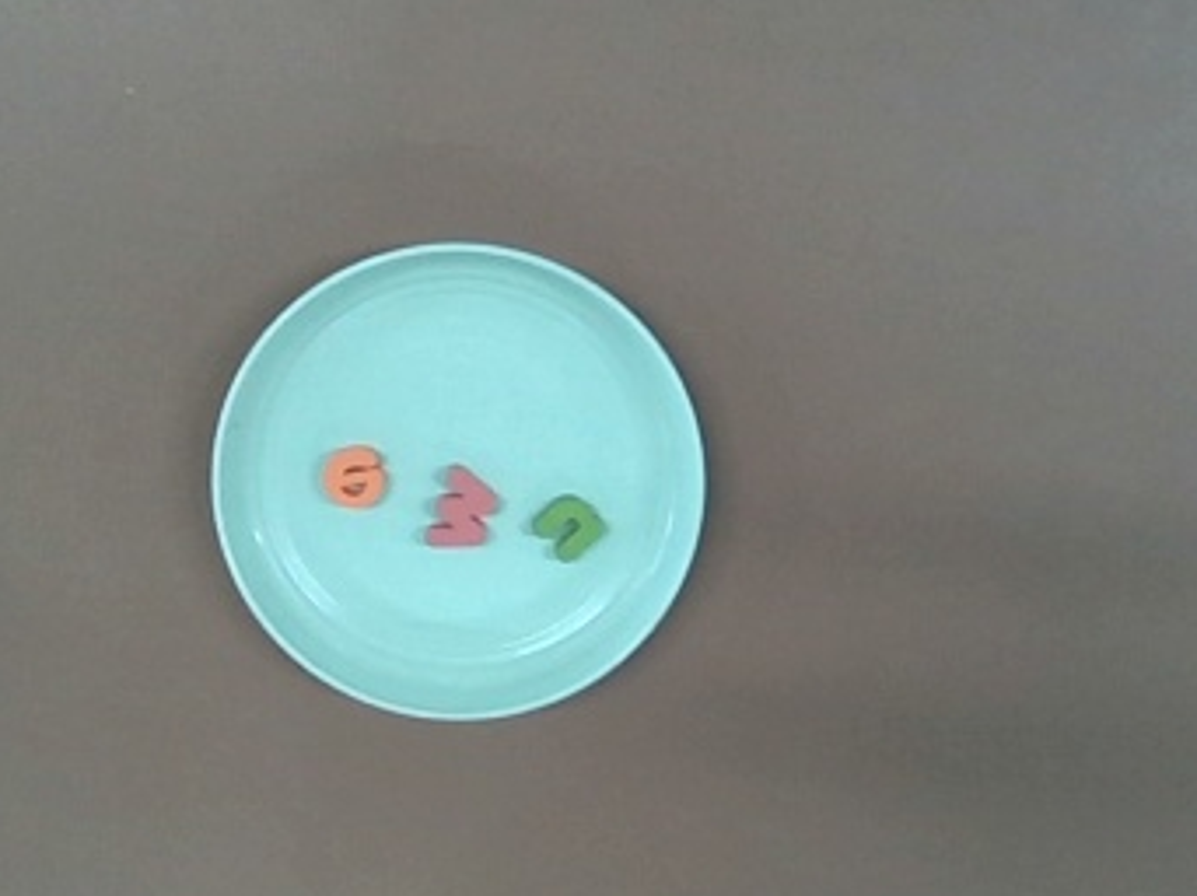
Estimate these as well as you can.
Determine the physical width of the green plate. Roughly is fine. Reply in plain English.
The green plate is roughly 20 cm across.
So how far away from us is the green plate in this picture? Roughly is fine. Reply in plain English.
Seen from the camera, the green plate lies at a depth of 59 cm.
